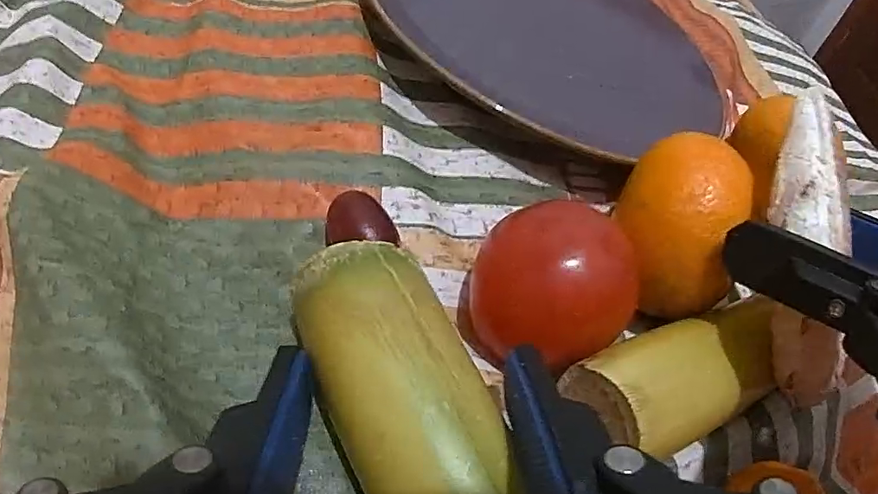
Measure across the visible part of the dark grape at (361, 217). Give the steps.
Physical size ≈ 1.8 cm
Opposite edges: (326, 217), (390, 218)
Size in the image = √((390 − 326)² + (218 − 217)²) = 64 px
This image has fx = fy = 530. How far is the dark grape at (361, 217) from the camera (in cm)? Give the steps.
Distance from the camera = focal length × physical size ÷ size in the image = 530 × 1.8 ÷ 64 = 14.9 cm
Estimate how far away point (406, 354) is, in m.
0.11
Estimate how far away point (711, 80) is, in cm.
25.2
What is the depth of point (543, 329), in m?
0.13
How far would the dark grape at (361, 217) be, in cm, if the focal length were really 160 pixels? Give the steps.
Distance from the camera = focal length × physical size ÷ size in the image = 160 × 1.8 ÷ 64 = 4.5 cm
